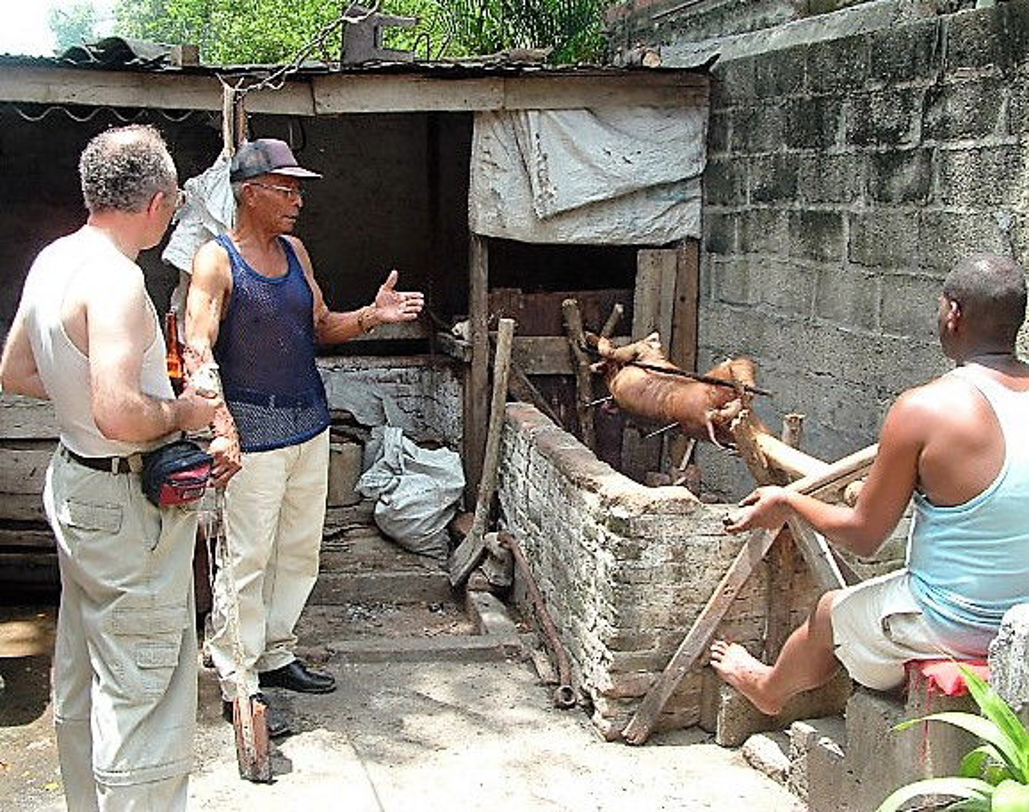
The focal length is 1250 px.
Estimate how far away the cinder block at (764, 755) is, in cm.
471.9
